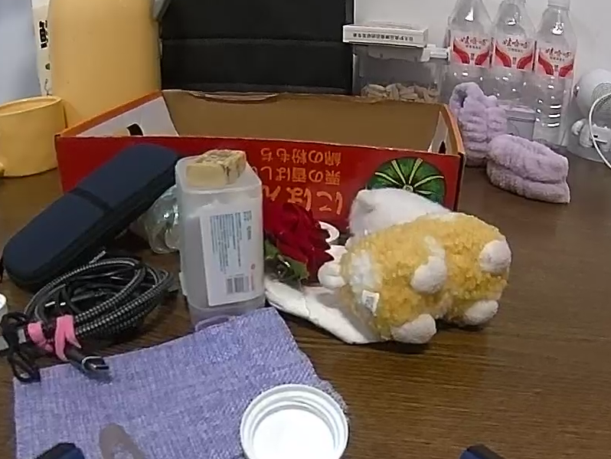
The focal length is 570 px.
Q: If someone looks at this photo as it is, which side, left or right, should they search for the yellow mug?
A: left
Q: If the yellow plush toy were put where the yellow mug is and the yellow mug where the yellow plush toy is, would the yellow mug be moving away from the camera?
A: no
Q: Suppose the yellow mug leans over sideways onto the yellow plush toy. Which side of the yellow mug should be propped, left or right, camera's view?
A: right
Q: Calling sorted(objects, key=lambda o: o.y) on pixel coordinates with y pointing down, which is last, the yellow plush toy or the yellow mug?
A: the yellow plush toy
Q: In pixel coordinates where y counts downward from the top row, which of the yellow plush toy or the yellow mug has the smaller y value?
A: the yellow mug
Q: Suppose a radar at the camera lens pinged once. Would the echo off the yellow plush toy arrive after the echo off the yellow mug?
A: no
